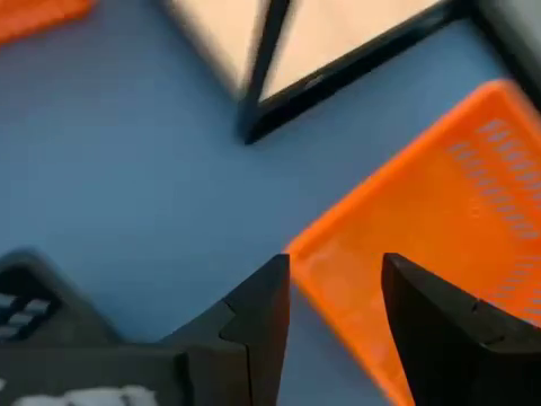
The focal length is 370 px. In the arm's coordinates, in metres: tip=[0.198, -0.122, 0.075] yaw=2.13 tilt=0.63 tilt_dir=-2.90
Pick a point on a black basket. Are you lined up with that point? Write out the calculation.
Black basket: at (6, 305)
Where the gripper would land if lowered vertically: (282, 278)
Error right in the picture: about -0.125 m
Error up in the picture: about -0.014 m
Picture right, in the arm's axes = (cos(yaw), sin(yaw)) = (cos(2.13), sin(2.13)) = (-0.531, 0.848)
Picture up, in the arm's axes = (-sin(yaw), cos(yaw)) = (-0.848, -0.531)
Move = error right * picture right + error up * picture up = -0.125 * (-0.531, 0.848) + (-0.014) * (-0.848, -0.531) = (0.078, -0.099) m
Goal = tip + move = (0.198, -0.122) + (0.078, -0.099) = (0.276, -0.221) m
Distance to move = sqrt(0.078^2 + (-0.099)^2) = 0.126 m
Lined up (within 0.02 m)? 0.126 >= 0.02, so no
